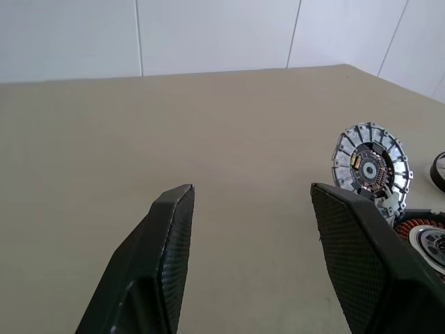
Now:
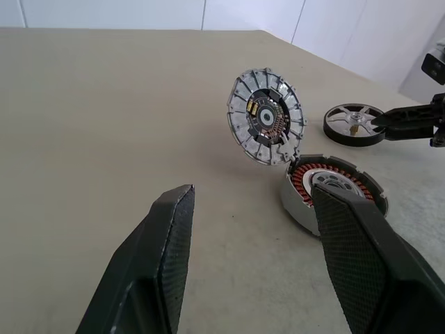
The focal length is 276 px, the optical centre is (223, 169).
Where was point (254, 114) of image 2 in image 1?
[357, 167]
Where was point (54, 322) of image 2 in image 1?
out of view
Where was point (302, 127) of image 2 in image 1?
[406, 180]
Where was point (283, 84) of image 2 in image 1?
[387, 137]
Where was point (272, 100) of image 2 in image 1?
[375, 153]
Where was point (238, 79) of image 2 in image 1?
[342, 135]
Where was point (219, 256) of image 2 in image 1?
[322, 307]
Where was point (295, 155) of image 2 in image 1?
[400, 210]
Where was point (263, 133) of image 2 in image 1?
[365, 187]
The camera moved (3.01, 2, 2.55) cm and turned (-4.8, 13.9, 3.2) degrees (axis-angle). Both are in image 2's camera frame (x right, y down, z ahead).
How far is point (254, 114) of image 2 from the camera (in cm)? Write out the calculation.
In image 1: (357, 167)
Lens distortion: small
Without the rotation = (357, 167) rotated by (4.8, -13.9, -3.2) degrees = (281, 140)
Disparity in x = 281 - 254 = 27 px
Pixels from centre = 281 - 223 = 58 px
Depth = (focal length * move right - pixels from centre * move ahead) / disparity = (276 * 3.01 - 58 * 2.55) / 27 = (830.76 - 147.9) / 27 = 682.86 / 27 = 25.3 cm
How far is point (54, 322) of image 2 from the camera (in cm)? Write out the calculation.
In image 1: out of view, so can't triangulate
Estimated depth: about 14.8 cm
